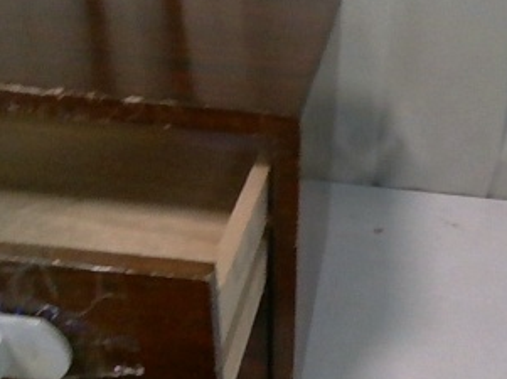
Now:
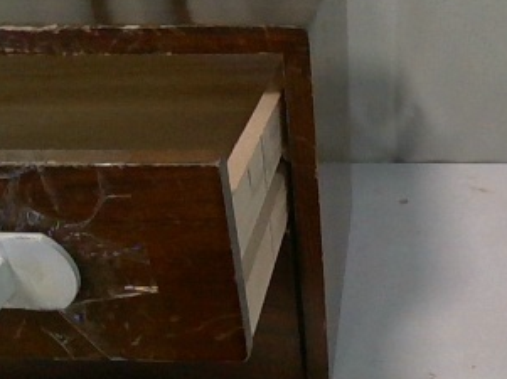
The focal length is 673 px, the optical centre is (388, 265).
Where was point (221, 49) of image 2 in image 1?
[217, 127]
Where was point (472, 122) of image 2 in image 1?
[451, 158]
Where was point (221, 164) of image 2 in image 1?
[211, 275]
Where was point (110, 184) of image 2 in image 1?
[108, 285]
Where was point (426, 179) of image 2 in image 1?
[402, 208]
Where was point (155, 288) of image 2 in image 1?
[141, 371]
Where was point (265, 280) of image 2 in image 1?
[241, 351]
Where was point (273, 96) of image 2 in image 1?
[262, 170]
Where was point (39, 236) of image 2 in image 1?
[37, 321]
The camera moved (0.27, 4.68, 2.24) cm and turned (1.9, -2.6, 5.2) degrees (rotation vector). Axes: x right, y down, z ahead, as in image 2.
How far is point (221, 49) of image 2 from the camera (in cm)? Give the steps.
In image 1: (217, 127)
Lens distortion: small
Corrected for the turn = (217, 127) rotated by (-1.9, 2.6, -5.2) degrees = (239, 166)
Disparity in y = 166 - 49 = 117 px
Pixels from centre = 166 - 265 = -99 px
Depth = (focal length * move down - pixels from centre * move ahead) / disparity = (673 * 4.68 - (-99) * 2.24) / 117 = (3149.64 - (-221.76)) / 117 = 3371.4 / 117 = 28.8 cm
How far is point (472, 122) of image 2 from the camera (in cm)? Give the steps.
In image 1: (451, 158)
Lens distortion: small
Corrected for the turn = (451, 158) rotated by (-1.9, 2.6, -5.2) degrees = (473, 174)
Disparity in y = 174 - 122 = 52 px
Pixels from centre = 174 - 265 = -91 px
Depth = (focal length * move down - pixels from centre * move ahead) / disparity = (673 * 4.68 - (-91) * 2.24) / 52 = (3149.64 - (-203.84)) / 52 = 3353.48 / 52 = 64.5 cm
